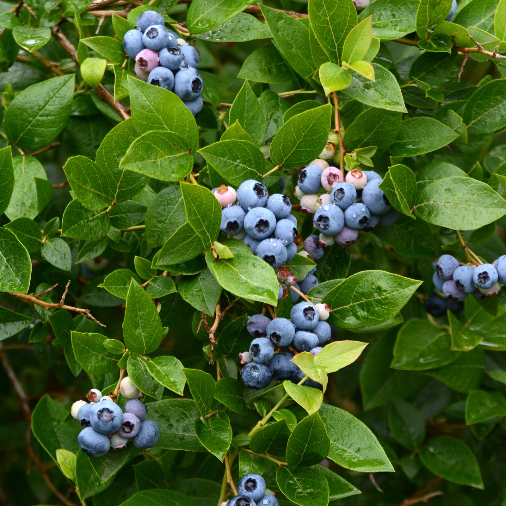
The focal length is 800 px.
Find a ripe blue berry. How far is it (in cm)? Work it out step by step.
Pixel: (188, 83)
Opposite edges: (185, 63), (190, 100)
Apparent size = √((190 - 185)² + (100 - 63)²) = 37 px
Physical size ≈ 1.9 cm
Distance = focal length · physical size / apparent size = 800 · 1.9 / 37 = 41.1 cm
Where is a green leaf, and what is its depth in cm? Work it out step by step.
Pixel: (369, 299)
Opposite edges: (330, 313), (420, 282)
Apparent size = √((420 - 330)² + (313 - 282)²) = 95 px
Physical size ≈ 4.5 cm
Distance = focal length · physical size / apparent size = 800 · 4.5 / 95 = 37.9 cm
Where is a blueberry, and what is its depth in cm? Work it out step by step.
Pixel: (106, 417)
Opposite edges: (91, 407), (120, 426)
Apparent size = √((120 - 91)² + (426 - 407)²) = 35 px
Physical size ≈ 1.6 cm
Distance = focal length · physical size / apparent size = 800 · 1.6 / 35 = 36.6 cm
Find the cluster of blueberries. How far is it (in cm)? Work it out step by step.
Pixel: (164, 59)
Opposite edges: (136, 22), (202, 106)
Apparent size = √((202 - 136)² + (106 - 22)²) = 107 px
Physical size ≈ 5.5 cm
Distance = focal length · physical size / apparent size = 800 · 5.5 / 107 = 41.1 cm
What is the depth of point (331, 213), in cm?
39.1
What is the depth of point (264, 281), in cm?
34.7
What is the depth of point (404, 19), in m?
0.435
